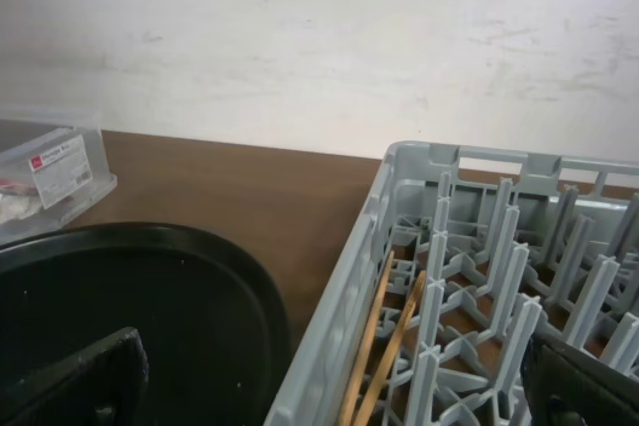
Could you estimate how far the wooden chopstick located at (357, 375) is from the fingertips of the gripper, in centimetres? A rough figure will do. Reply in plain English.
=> Straight-line range from the fingertips to the wooden chopstick located at (357, 375): 18 centimetres.
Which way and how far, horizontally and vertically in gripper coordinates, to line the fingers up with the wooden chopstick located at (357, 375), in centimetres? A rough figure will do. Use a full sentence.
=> To line the gripper up with the wooden chopstick located at (357, 375) in its own frame, it should move 2 centimetres to the right and 14 centimetres down.
